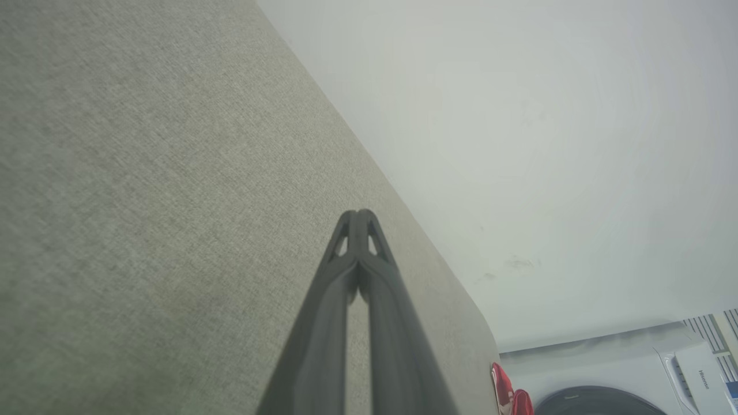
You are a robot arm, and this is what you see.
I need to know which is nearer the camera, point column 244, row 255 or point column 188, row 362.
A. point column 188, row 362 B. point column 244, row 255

A

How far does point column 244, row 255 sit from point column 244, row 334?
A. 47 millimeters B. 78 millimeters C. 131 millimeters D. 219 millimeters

A

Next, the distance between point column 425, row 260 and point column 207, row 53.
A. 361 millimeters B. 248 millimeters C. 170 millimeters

A

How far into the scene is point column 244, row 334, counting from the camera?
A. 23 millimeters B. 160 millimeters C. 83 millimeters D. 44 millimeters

B

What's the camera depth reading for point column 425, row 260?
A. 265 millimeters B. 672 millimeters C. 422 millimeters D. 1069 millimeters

C

